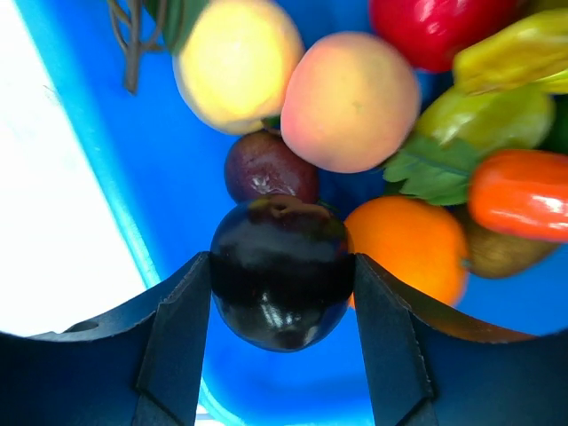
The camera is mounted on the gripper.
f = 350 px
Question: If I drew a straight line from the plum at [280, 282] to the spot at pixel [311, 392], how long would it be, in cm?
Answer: 10.0 cm

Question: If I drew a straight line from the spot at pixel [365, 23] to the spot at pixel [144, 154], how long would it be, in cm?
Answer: 16.4 cm

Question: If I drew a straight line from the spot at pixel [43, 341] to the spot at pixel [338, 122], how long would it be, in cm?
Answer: 15.5 cm

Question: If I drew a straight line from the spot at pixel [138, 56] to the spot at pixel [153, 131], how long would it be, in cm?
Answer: 3.7 cm

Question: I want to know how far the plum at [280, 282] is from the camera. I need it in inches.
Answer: 4.9 in

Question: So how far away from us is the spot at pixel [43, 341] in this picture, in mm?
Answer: 43 mm

